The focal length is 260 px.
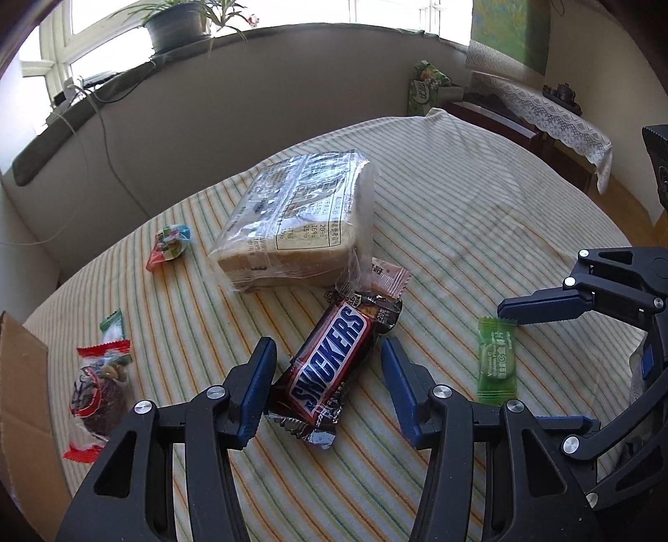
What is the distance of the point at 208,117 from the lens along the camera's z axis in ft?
1.412

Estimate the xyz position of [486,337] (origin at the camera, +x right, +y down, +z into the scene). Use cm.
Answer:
(8.3, 3.2, 11.5)

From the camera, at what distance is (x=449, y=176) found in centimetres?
21.8

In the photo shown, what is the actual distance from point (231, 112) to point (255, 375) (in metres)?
0.574

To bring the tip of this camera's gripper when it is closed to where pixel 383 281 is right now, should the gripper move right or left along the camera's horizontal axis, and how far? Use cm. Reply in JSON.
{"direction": "right", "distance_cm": 3.3}

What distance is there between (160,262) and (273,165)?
121mm

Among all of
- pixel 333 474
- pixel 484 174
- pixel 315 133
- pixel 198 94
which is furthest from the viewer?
pixel 315 133

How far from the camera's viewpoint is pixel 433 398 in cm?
7.3

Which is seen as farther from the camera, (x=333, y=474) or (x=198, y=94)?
(x=198, y=94)

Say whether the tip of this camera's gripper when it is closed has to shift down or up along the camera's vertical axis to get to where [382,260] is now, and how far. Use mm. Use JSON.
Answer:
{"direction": "up", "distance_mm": 45}

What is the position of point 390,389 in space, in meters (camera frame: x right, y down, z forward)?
(0.025, 0.046, 0.096)

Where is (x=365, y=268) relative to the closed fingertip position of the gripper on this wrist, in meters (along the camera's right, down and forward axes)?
(0.020, -0.040, 0.009)

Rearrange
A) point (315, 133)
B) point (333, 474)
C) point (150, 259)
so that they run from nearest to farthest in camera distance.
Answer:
1. point (333, 474)
2. point (150, 259)
3. point (315, 133)

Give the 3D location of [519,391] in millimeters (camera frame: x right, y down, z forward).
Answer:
(102, 61, 98)

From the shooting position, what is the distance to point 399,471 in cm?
8.6

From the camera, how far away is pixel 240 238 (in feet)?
0.434

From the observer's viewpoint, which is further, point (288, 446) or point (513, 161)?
point (513, 161)

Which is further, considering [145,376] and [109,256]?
[109,256]

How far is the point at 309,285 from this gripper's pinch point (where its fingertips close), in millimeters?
33

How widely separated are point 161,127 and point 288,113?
1.007ft

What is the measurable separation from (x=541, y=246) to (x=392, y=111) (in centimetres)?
76.9

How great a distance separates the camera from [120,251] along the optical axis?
18.7 cm

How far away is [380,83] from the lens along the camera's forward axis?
612mm

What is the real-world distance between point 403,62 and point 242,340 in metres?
0.904

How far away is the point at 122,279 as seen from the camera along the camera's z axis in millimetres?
165

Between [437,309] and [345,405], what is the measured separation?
0.074m

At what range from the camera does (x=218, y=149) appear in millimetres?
495
